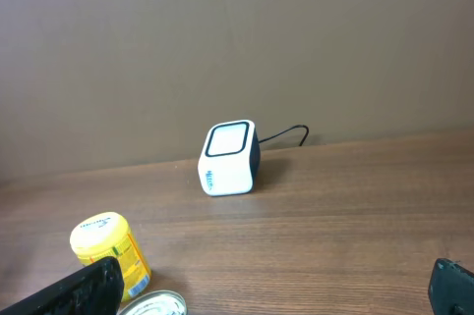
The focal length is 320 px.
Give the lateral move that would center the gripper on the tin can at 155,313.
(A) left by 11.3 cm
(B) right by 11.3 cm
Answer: A
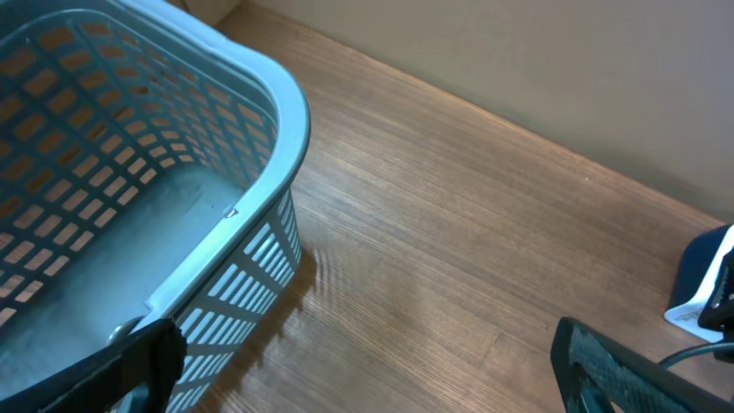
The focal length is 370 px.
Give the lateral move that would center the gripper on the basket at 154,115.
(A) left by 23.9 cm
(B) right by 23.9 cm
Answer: A
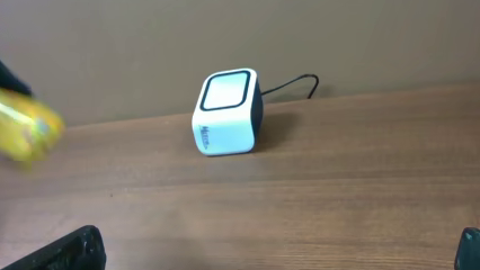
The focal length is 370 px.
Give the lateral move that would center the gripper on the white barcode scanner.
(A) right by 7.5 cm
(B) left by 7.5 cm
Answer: B
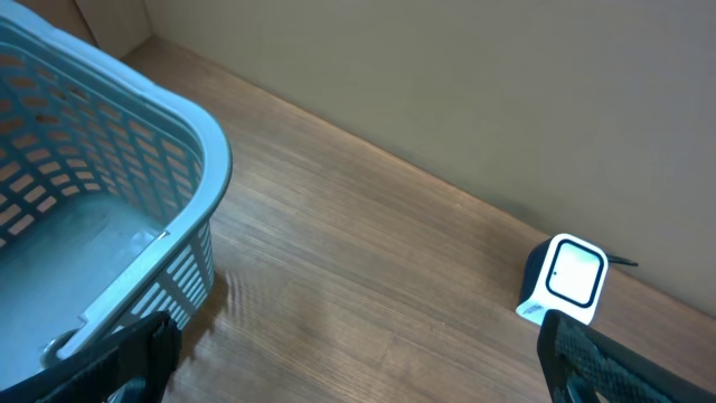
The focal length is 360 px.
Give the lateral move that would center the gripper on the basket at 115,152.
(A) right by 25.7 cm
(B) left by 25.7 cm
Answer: B
